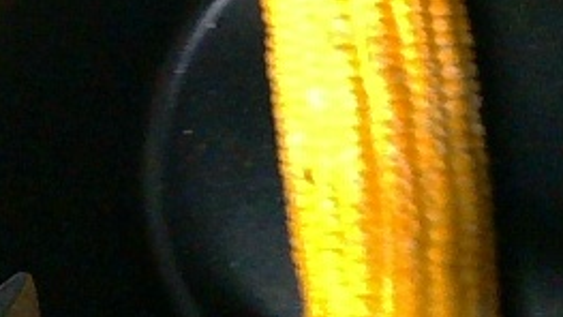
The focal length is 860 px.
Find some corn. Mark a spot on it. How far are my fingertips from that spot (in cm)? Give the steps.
Where the fingertips would meet: at (374, 296), depth ≈ 10.0 cm
Corn: at (364, 18), depth ≈ 20.0 cm
Forward = object depth - fingertip depth = 20.0 - 10.0 = 10.0 cm
Right of the fingertips ≈ 0.6 cm
Down from the fingertips ≈ -4.3 cm
Straight-line distance = sqrt(forward^2 + right^2 + down^2) = sqrt(10.0^2 + 0.6^2 + (-4.3)^2) = 10.9 cm
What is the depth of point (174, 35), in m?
0.267
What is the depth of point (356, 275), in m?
0.188
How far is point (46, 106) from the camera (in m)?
0.232
